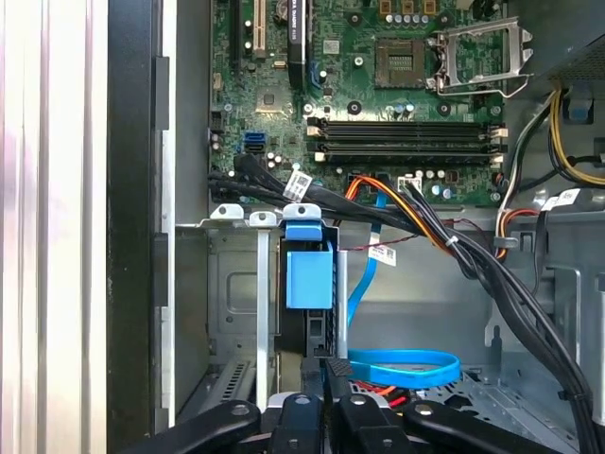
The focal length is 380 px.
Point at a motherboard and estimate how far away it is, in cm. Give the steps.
Pixel: (324, 90)
Edges: (213, 103), (502, 103)
Apparent span = 502 - 213 = 289 px
Real span ≈ 24.2 cm
Depth = focal length × real span / apparent span = 380 × 24.2 / 289 = 31.8 cm
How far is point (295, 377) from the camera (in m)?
0.175
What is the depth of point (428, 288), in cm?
33.3
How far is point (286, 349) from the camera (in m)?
0.177
